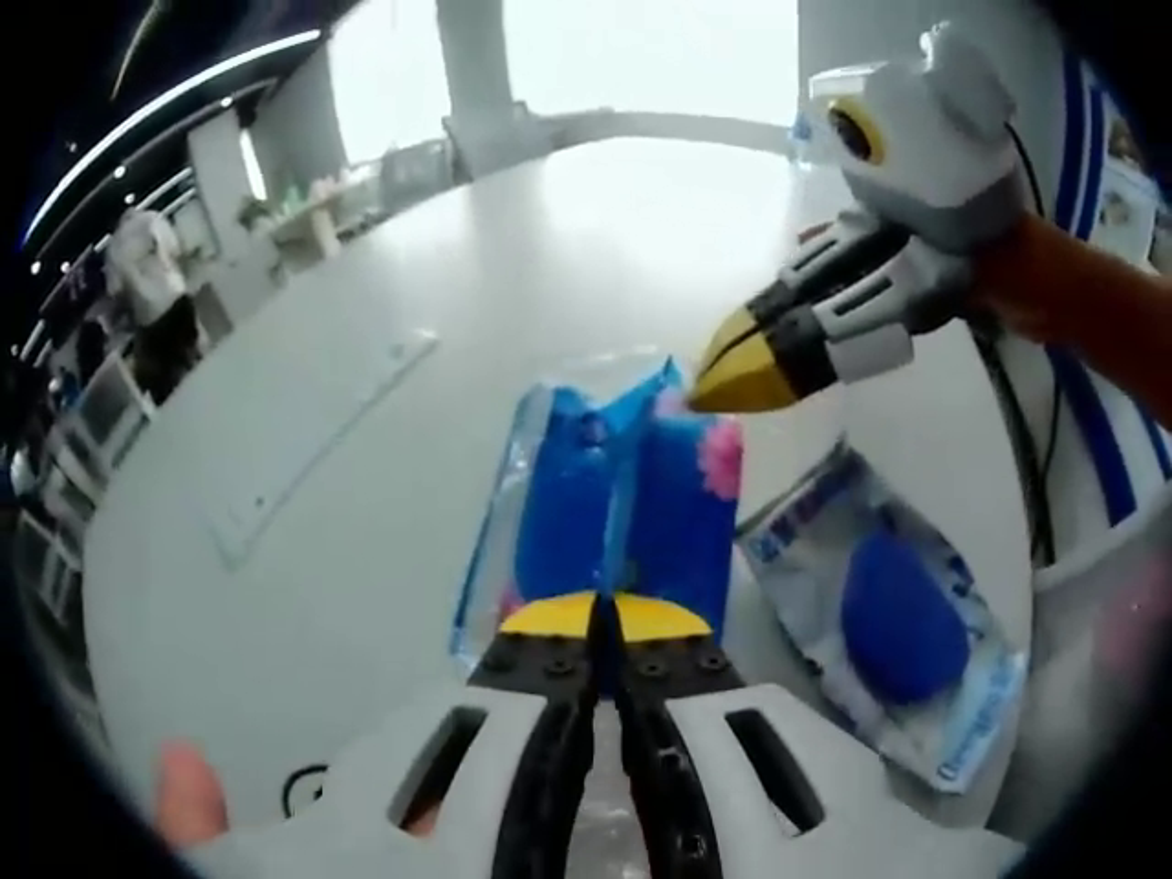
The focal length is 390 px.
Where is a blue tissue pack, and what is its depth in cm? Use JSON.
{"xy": [616, 489], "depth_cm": 14.4}
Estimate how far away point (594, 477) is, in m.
0.150
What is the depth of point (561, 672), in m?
0.070
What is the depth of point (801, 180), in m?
0.833
